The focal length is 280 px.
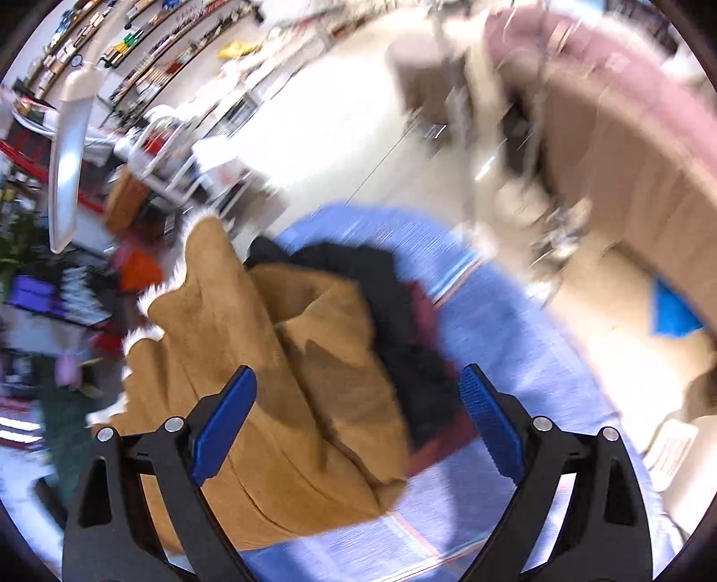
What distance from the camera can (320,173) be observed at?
1.339m

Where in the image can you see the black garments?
(386,287)

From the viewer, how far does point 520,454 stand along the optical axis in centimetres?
6.2

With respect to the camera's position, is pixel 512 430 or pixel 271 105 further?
pixel 271 105

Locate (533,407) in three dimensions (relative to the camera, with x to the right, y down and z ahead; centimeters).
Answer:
(17.1, 11.2, 20.9)

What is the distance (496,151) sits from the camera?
3.290 feet

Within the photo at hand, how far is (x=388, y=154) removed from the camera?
4.021ft

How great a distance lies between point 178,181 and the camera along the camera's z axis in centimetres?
108.6

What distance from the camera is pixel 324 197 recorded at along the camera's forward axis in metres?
1.278

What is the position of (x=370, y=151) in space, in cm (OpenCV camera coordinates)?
(7.3, -70.4, 126.9)

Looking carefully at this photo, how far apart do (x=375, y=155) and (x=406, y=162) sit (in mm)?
169

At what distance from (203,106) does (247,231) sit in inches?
46.90

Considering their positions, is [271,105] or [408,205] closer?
[408,205]

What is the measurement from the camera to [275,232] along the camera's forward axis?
1332 mm

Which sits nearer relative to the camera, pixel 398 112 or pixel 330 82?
pixel 398 112

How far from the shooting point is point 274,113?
68.67 inches

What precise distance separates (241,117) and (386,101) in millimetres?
1278

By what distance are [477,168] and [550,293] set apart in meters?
0.615

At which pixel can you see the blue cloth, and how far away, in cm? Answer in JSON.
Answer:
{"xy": [516, 340], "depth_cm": 23.6}
